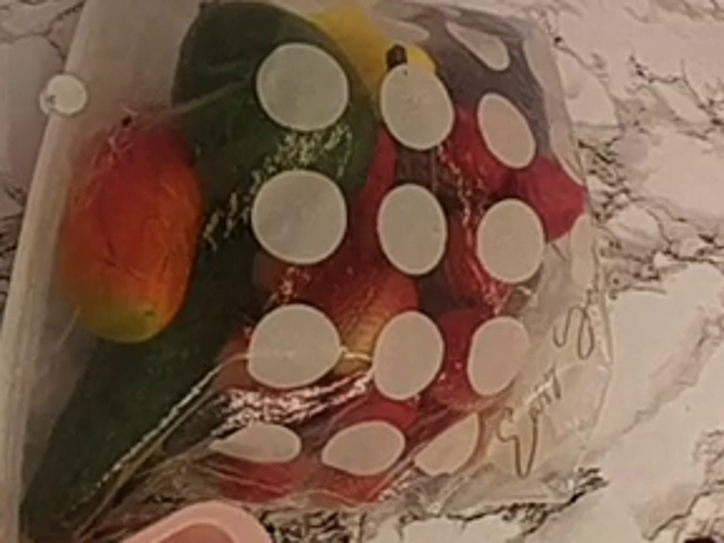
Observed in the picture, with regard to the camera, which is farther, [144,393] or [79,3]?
[79,3]

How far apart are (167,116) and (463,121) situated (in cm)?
10.2

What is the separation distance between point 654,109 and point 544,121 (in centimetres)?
22.6

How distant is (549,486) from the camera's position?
1.331 feet

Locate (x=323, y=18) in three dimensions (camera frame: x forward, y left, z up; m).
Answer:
(0.278, 0.013, 0.085)

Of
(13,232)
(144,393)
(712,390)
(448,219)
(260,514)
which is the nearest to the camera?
(144,393)

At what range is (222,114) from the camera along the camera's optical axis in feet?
0.864

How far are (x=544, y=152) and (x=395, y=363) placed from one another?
0.103 meters

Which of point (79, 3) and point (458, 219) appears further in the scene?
point (79, 3)

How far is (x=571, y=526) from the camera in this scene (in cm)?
40.6

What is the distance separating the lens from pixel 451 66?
29.8 cm

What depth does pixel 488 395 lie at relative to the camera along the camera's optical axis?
0.306 metres

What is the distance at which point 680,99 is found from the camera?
0.530 metres

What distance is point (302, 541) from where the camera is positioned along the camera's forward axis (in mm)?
339

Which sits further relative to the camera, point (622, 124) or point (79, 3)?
point (622, 124)

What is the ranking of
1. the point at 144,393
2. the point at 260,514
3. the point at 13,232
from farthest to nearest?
the point at 260,514 > the point at 13,232 > the point at 144,393

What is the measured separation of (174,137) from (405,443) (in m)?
0.131

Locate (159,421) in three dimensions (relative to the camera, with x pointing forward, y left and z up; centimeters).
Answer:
(24.5, 5.9, -4.5)

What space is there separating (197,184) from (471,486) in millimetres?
204

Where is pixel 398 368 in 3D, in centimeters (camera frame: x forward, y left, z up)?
(27.4, -1.2, -3.1)

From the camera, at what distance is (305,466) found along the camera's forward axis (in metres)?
0.283

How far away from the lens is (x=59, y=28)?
13.25 inches

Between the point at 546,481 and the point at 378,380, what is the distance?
17.4 centimetres
